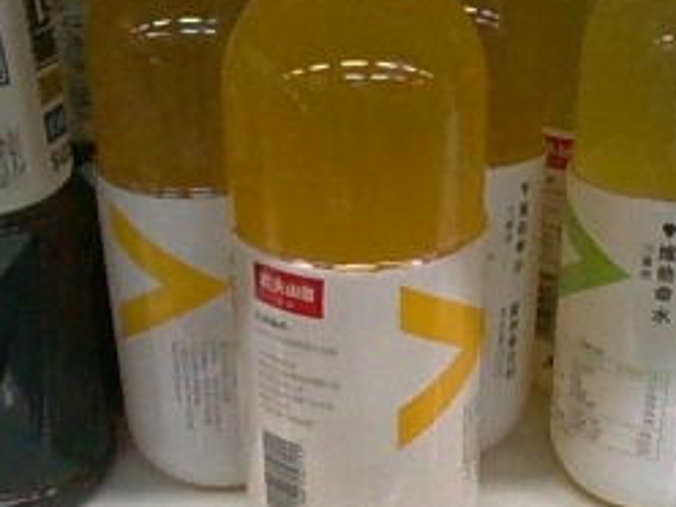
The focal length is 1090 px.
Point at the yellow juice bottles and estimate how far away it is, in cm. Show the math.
Position in the image: (355, 224)
Opposite edges: (235, 220), (486, 220)
Span in the image = 486 − 235 = 251 px
Real span ≈ 6.0 cm
Distance = focal length × real span / span in the image = 1090 × 6.0 / 251 = 26.1 cm
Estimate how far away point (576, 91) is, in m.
0.311
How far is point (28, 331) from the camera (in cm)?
29.6
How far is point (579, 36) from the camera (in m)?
0.303
